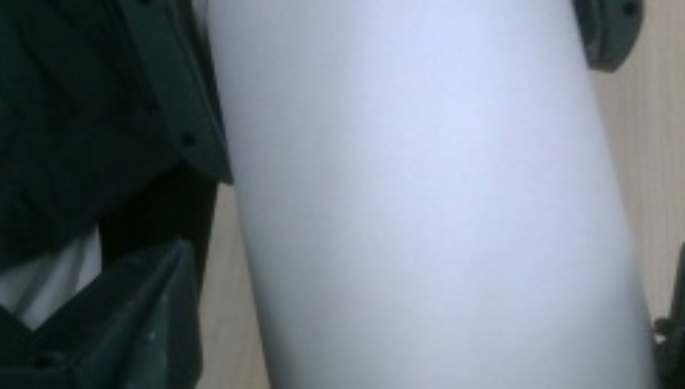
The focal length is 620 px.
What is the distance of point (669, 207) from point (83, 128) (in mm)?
247

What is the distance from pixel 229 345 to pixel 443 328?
4.74 inches

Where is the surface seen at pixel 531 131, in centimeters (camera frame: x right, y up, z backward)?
(2.5, 0.8, -8.0)

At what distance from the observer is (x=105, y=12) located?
32.8 centimetres

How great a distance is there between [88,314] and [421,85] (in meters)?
0.049

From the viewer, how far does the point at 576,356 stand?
73 mm

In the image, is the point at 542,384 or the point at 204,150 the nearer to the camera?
the point at 542,384

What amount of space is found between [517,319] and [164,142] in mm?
243

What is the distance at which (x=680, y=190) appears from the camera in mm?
199

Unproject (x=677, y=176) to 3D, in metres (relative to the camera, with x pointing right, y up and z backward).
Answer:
(0.113, 0.006, -0.201)

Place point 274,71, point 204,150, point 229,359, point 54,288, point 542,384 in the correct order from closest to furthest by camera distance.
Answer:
point 542,384
point 274,71
point 204,150
point 229,359
point 54,288

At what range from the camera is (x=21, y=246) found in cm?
26.4

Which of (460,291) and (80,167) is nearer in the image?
(460,291)

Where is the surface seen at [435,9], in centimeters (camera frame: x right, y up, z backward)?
(1.3, 2.4, -8.3)

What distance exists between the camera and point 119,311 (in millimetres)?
72

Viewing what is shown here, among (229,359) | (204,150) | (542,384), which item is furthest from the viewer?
(229,359)

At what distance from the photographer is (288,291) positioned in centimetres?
8.2

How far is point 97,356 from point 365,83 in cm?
4.6

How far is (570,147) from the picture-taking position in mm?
82

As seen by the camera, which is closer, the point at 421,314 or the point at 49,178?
the point at 421,314

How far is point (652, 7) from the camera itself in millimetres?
220

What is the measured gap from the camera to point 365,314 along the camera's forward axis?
7.5 cm
